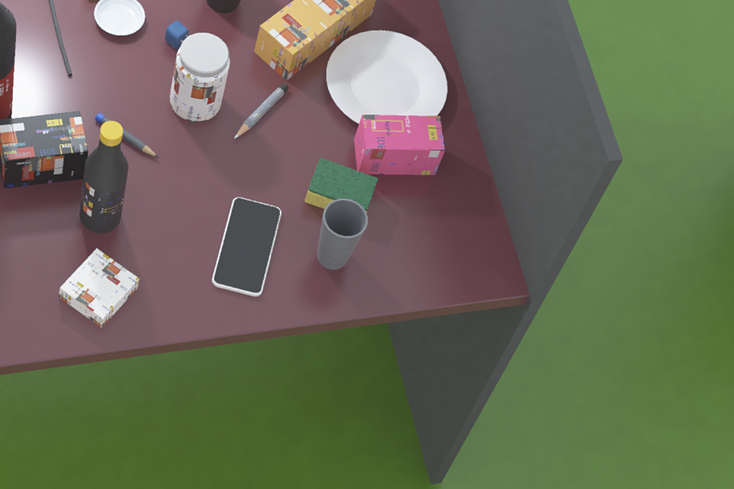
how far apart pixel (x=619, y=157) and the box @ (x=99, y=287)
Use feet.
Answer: 2.5 feet.
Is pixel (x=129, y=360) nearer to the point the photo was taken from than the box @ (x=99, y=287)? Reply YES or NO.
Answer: NO.
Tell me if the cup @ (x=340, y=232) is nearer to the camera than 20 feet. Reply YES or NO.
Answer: YES.
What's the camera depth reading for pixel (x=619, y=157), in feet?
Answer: 8.5 feet.
